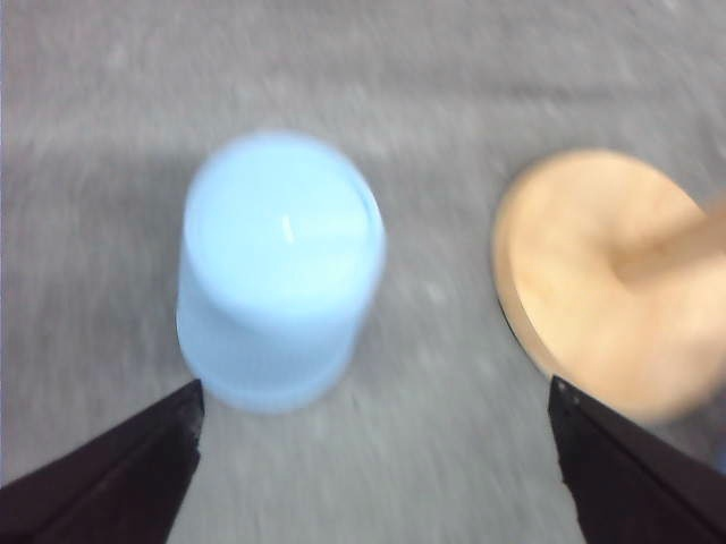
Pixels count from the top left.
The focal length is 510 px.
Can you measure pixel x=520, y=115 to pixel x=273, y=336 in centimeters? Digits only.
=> 24.2
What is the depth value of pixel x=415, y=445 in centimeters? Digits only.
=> 25.2
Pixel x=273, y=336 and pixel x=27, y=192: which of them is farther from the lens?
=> pixel x=27, y=192
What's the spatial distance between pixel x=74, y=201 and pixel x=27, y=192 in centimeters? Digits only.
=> 2.1
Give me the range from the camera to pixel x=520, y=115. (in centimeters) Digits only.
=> 33.1
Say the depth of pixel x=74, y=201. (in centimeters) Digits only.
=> 25.2
